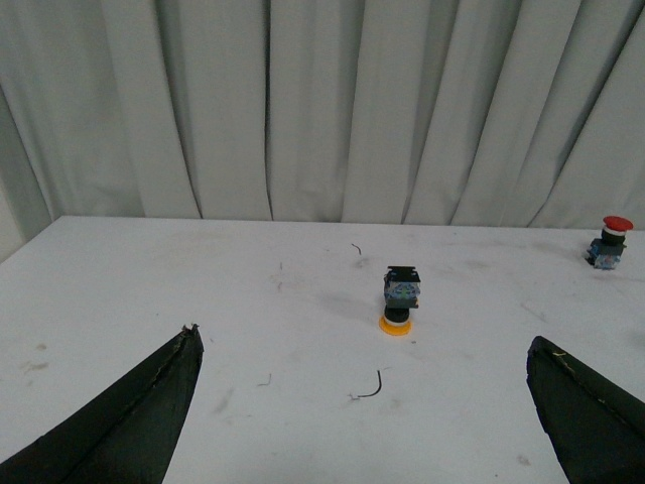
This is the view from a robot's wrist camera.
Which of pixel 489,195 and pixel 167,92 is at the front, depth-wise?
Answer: Should be pixel 167,92.
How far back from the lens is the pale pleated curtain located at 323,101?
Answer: Looks like 57.8 centimeters.
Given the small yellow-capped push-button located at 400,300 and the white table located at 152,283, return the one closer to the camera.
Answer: Should be the small yellow-capped push-button.
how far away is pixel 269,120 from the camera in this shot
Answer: 59.7 centimeters from the camera.
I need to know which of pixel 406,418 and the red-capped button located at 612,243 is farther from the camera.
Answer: The red-capped button located at 612,243 is more distant.
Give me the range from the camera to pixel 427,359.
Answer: Depth: 44.1 centimeters.
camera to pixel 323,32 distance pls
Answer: Roughly 52.4 centimeters.
